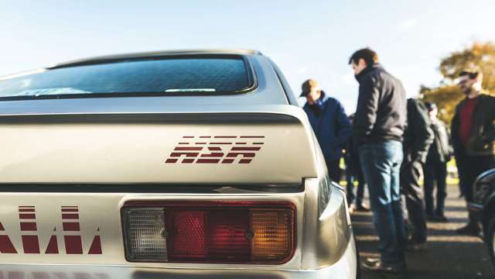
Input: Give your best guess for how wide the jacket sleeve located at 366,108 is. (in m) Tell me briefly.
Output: Width-wise, the jacket sleeve located at 366,108 comes in at 0.15 m.
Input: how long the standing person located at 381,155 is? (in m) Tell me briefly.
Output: The actual length of the standing person located at 381,155 is close to 1.69 m.
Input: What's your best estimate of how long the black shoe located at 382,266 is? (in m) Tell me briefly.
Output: In real life, the black shoe located at 382,266 is about 0.32 m long.
